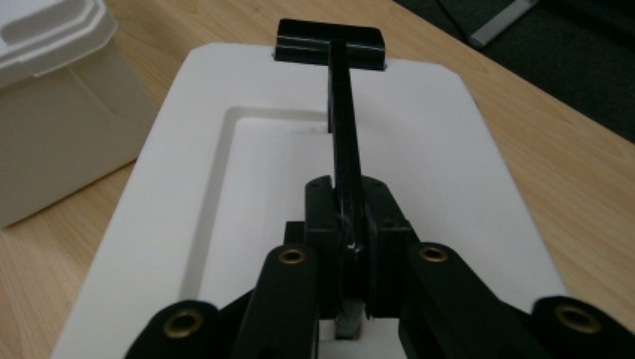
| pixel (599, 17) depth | 121 centimeters |
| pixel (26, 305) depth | 24 centimeters |
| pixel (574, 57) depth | 113 centimeters |
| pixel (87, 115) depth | 23 centimeters |
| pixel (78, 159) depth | 25 centimeters |
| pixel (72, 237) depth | 26 centimeters |
